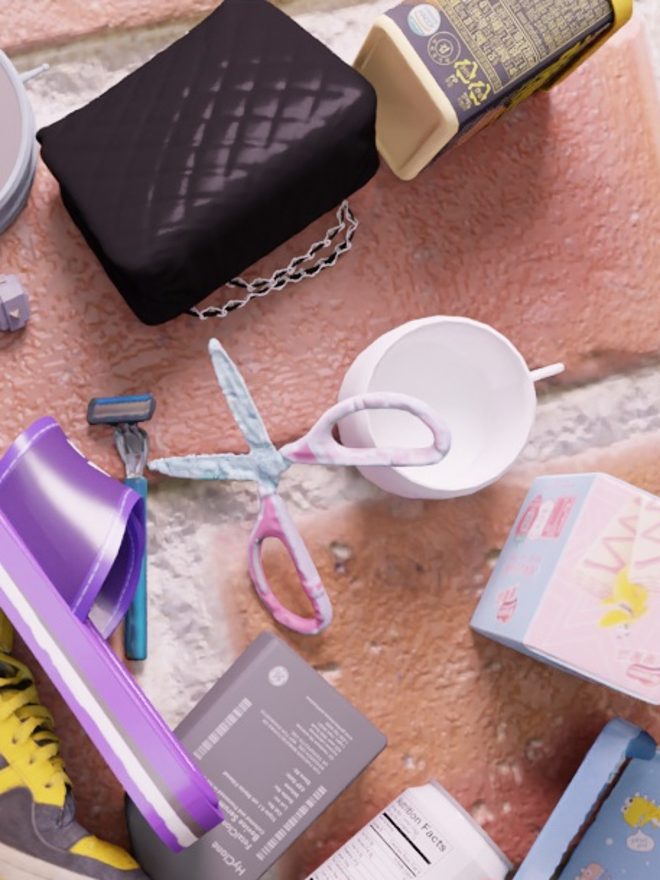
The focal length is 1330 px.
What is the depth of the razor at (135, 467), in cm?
71.8
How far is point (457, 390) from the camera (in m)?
0.66
